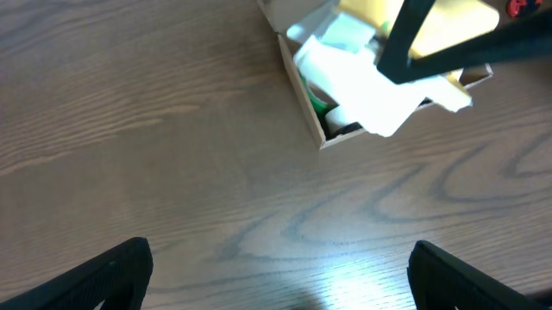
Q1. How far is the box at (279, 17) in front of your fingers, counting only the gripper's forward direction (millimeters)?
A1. 287

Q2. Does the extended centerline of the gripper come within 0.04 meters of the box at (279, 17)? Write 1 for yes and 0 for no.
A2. 0

